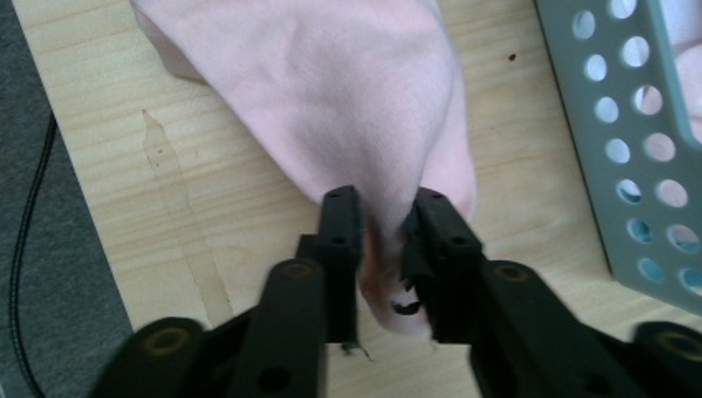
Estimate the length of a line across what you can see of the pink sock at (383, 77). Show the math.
True span: about 5.9 cm
Opposite edges: (280, 164), (444, 27)
Apparent span = sqrt((444 - 280)^2 + (164 - 27)^2) = 214 px
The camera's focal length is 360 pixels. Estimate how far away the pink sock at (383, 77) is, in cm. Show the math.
Distance = focal length * true span / apparent span = 360 * 5.9 / 214 = 9.9 cm
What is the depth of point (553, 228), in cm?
15.0
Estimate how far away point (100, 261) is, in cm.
72.5
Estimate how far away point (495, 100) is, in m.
0.144
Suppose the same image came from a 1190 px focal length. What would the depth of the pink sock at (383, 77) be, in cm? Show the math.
Distance = focal length * true span / apparent span = 1190 * 5.9 / 214 = 32.8 cm
